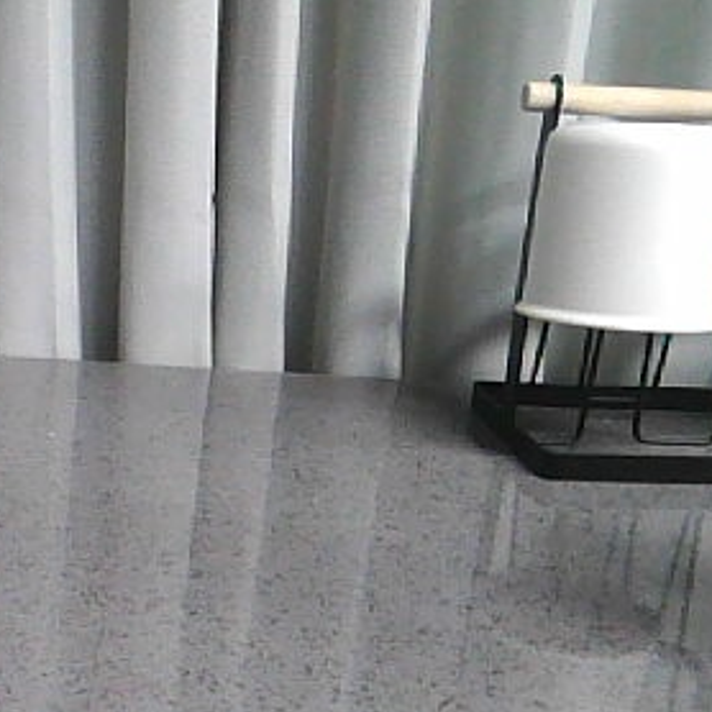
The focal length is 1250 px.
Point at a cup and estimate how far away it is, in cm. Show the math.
Position in the image: (639, 201)
Edge pixels: (659, 331), (680, 125)
Size in the image = √((680 - 659)² + (331 - 125)²) = 207 px
Real size ≈ 8.7 cm
Depth = focal length · real size / size in the image = 1250 · 8.7 / 207 = 52.5 cm
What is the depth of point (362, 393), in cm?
73.2
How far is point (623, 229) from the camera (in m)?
0.553
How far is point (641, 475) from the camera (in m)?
0.608
